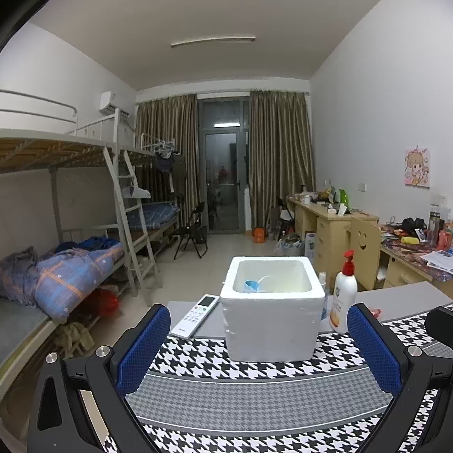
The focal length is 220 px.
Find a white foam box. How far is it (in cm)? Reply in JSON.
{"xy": [272, 313], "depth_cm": 34.2}
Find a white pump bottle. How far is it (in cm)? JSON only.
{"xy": [344, 296], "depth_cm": 42.8}
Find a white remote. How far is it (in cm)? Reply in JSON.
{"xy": [196, 315], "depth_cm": 50.6}
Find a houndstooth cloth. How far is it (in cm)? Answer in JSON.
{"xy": [256, 404], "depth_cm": 28.6}
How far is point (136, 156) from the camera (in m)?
2.301
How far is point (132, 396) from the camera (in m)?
0.265
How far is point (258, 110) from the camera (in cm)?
336.8
